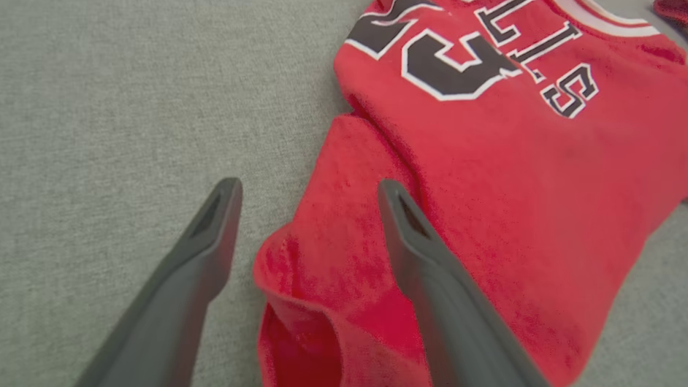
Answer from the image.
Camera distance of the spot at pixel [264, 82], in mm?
184 mm

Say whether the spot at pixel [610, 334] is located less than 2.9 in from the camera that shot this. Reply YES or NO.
NO

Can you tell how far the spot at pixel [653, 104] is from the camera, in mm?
235 mm

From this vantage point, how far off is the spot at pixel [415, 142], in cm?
15.1 cm

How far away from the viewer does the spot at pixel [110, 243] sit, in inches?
5.2 in

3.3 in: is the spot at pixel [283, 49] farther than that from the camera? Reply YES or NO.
YES

